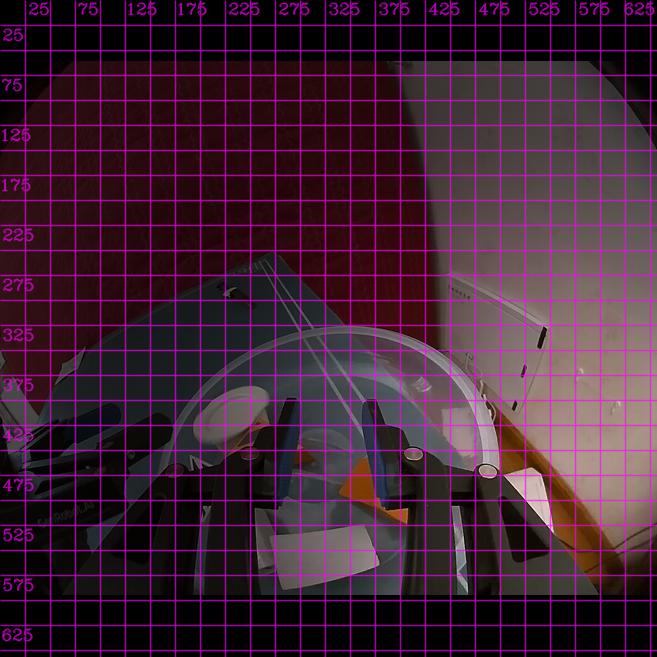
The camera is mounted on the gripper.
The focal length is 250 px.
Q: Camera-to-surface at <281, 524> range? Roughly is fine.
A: 13 cm.
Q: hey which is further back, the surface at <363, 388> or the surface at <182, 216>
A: The surface at <182, 216>.
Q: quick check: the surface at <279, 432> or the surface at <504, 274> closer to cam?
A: The surface at <279, 432>.
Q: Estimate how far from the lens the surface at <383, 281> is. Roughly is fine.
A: 76 cm.
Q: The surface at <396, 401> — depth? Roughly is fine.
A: 19 cm.
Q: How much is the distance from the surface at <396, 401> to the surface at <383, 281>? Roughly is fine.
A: 63 cm.
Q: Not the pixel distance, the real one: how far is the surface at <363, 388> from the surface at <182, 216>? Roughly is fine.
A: 58 cm.
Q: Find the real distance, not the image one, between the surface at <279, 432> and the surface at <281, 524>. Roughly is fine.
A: 9 cm.
